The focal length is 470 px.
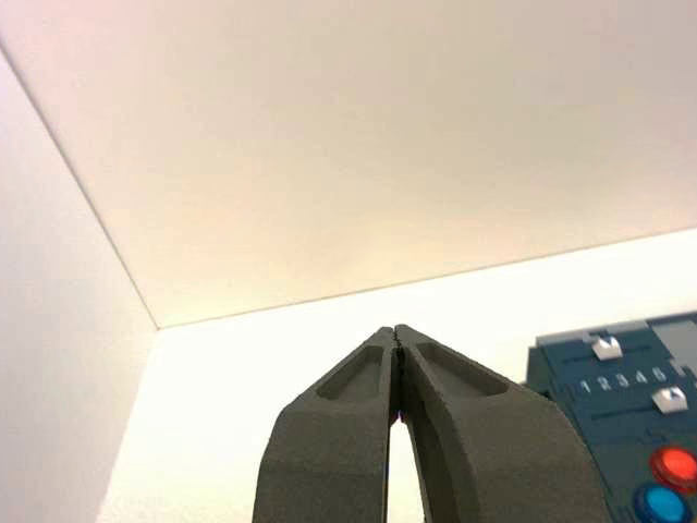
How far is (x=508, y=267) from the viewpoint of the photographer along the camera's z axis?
24.57 inches

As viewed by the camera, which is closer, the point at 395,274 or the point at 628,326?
the point at 628,326

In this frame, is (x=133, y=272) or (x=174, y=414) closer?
(x=174, y=414)

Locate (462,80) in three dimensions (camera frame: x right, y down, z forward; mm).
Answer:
(119, -190, 489)

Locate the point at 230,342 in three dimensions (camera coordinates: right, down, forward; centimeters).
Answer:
(-15.1, 10.4, 60.9)

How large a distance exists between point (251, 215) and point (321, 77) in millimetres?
177

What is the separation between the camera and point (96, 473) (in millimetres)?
473

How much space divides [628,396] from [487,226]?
0.278 metres

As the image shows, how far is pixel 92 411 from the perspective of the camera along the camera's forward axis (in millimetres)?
485

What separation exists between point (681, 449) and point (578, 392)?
0.076m

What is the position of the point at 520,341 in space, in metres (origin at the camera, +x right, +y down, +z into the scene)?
(0.195, 0.091, 0.527)

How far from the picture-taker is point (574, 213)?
0.590 metres

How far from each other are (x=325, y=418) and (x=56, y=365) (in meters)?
0.462

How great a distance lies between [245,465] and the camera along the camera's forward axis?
472 millimetres

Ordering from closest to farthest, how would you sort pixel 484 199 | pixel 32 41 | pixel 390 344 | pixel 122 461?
pixel 390 344 → pixel 32 41 → pixel 122 461 → pixel 484 199

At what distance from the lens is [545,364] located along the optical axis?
0.398m

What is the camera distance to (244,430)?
0.504 meters

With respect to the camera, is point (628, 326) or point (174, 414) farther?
point (174, 414)

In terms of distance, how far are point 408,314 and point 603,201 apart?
0.934ft

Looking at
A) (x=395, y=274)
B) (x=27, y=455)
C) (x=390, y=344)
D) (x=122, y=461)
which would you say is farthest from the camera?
(x=395, y=274)

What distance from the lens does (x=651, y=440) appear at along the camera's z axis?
1.085 ft

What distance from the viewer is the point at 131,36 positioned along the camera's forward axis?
0.452m

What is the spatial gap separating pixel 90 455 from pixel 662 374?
20.78 inches
